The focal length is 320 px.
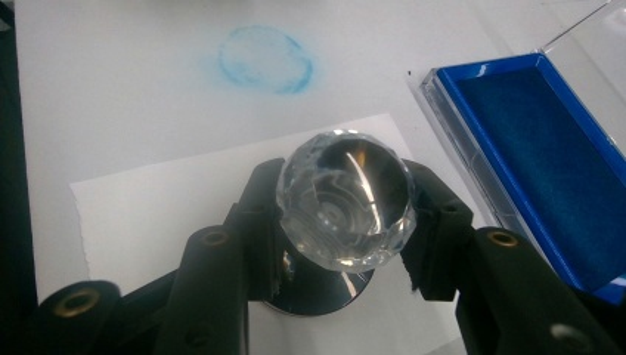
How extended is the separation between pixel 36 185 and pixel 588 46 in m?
0.355

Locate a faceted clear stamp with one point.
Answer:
(344, 198)

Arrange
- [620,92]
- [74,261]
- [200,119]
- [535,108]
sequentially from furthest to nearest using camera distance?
[620,92] > [535,108] > [200,119] > [74,261]

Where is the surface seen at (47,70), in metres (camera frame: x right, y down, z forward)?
(-0.114, -0.046, 0.137)

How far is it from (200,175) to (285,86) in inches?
2.50

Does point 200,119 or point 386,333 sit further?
point 200,119

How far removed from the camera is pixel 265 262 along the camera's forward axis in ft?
0.259

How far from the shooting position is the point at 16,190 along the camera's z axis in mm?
118

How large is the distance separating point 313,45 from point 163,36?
7.8 cm

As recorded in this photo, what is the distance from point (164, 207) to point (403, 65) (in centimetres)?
15.1

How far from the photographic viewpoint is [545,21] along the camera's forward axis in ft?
0.809

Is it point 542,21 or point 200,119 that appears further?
point 542,21

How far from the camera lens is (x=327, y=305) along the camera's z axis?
0.103 metres

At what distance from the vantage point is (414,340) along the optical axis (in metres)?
0.125

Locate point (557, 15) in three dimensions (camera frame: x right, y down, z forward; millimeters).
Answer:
(195, -129, 254)

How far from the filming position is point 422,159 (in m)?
0.164

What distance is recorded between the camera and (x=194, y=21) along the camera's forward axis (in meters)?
0.167

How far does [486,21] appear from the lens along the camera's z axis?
0.228 metres
